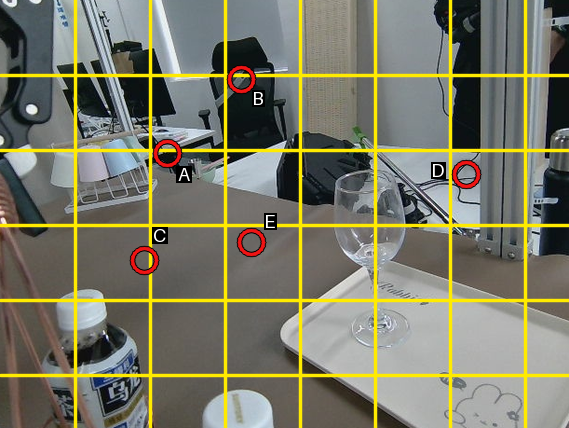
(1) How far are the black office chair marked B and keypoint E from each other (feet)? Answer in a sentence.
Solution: In the real scene, the black office chair marked B and keypoint E are separated by 8.9 ft, point to point.
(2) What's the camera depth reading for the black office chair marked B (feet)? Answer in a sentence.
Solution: The distance between the lens and the black office chair marked B is 10.8 ft.
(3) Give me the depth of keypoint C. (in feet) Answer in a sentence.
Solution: Looking through the camera, keypoint C is about 2.7 ft away.
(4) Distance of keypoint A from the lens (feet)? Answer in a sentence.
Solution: The picture puts keypoint A at a depth of 7.1 ft.
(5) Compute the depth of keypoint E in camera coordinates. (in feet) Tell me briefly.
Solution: Keypoint E appears at a camera distance of 2.7 ft.
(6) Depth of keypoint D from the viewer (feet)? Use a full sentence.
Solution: The distance from the camera to keypoint D comes out to 3.9 ft.
